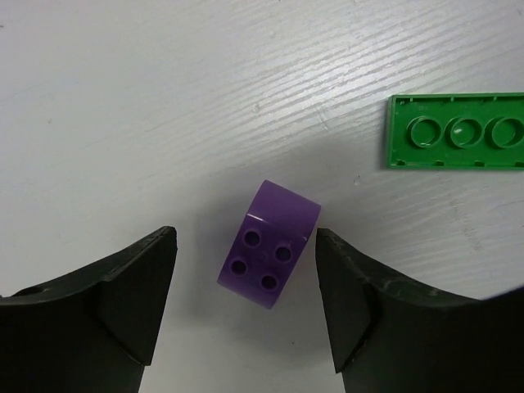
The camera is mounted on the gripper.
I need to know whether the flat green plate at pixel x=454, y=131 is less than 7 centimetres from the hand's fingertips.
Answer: No
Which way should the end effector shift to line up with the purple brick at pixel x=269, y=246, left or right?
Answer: right
